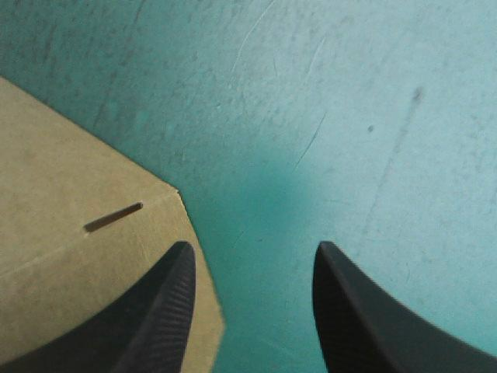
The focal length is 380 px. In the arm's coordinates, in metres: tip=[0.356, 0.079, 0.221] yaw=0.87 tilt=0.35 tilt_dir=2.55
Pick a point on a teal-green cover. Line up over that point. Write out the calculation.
Teal-green cover: pixel (349, 116)
Going straight down, the gripper lands at: (257, 212)
Error right in the picture ≈ 0.060 m
Error up in the picture ≈ 0.067 m
Picture right, in the arm's axes = (cos(yaw), sin(yaw)) = (cos(0.87), sin(0.87)) = (0.645, 0.764)
Picture up, in the arm's axes = (-sin(yaw), cos(yaw)) = (-0.764, 0.645)
Move = error right * picture right + error up * picture up = 0.060 * (0.645, 0.764) + 0.067 * (-0.764, 0.645) = (-0.012, 0.089) m
Goal = tip + move = (0.356, 0.079) + (-0.012, 0.089) = (0.344, 0.168) m
Distance to move = sqrt((-0.012)^2 + 0.089^2) = 0.090 m
Lined up before moving (within 0.02 m)? 0.090 >= 0.02, so no
